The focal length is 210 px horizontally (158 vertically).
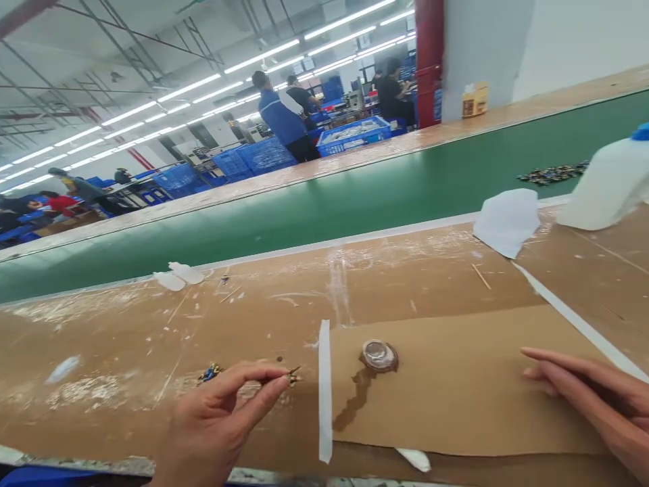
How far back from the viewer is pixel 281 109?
222.1 centimetres

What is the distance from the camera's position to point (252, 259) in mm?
539

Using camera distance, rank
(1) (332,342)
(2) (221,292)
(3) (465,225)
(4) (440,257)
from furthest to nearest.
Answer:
(2) (221,292) → (3) (465,225) → (4) (440,257) → (1) (332,342)

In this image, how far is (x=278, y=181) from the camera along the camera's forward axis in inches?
44.88

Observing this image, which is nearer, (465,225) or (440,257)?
(440,257)

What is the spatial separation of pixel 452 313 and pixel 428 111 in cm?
248.4

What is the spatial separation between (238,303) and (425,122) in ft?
8.552

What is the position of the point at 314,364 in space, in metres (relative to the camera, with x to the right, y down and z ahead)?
(-0.013, 0.213, 0.289)

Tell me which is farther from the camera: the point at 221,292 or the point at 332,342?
the point at 221,292

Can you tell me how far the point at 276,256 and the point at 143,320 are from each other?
13.77 inches

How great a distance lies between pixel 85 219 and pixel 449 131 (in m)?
8.136

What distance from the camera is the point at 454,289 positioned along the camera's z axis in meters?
0.319

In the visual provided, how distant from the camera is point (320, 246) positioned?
51.4 centimetres

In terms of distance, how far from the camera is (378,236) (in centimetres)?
47.8

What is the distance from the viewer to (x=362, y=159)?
39.15 inches

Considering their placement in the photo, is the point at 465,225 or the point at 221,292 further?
the point at 221,292

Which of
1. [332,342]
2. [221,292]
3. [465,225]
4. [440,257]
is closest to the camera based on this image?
[332,342]

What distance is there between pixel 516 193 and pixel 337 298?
43.3 centimetres

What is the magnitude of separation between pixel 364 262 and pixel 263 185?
1007 mm

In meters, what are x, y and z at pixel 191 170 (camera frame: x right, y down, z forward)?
(-2.753, -1.997, 4.203)

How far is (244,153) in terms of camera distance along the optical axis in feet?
10.226

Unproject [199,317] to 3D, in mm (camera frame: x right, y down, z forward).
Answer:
(-253, 196, 425)

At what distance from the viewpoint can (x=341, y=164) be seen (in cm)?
99.8
